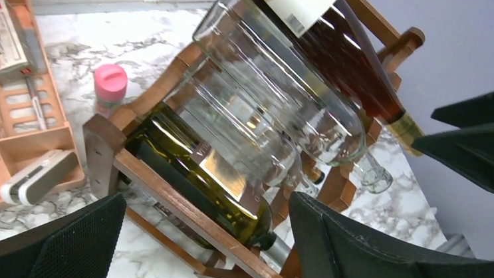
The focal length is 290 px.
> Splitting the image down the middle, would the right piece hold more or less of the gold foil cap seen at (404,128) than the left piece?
More.
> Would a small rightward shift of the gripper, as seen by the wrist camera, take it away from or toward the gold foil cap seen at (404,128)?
Toward.
